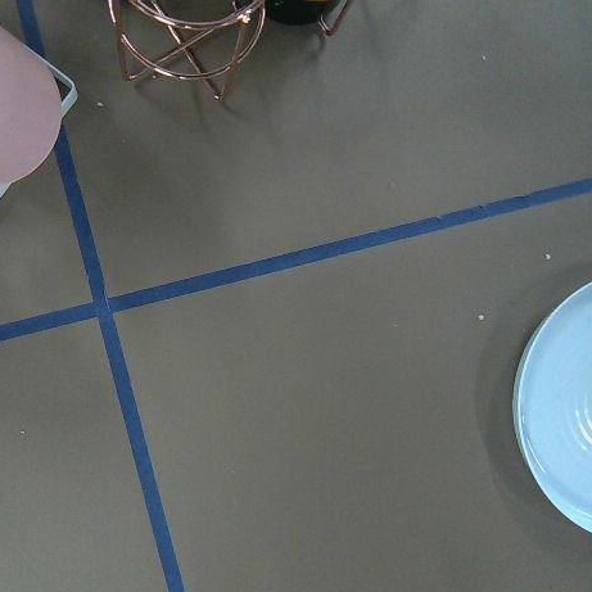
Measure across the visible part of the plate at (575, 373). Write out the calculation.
Actual size ≈ 15.3 cm
Edges: (574, 294), (574, 520)
Size in the image = 520 − 294 = 226 px
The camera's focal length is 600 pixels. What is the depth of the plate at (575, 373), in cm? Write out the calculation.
Depth = focal length × actual size / size in the image = 600 × 15.3 / 226 = 40.6 cm
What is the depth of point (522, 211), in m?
0.41
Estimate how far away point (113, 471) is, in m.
0.37
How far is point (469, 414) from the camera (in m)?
0.40
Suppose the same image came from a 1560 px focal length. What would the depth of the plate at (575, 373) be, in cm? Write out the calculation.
Depth = focal length × actual size / size in the image = 1560 × 15.3 / 226 = 105.6 cm
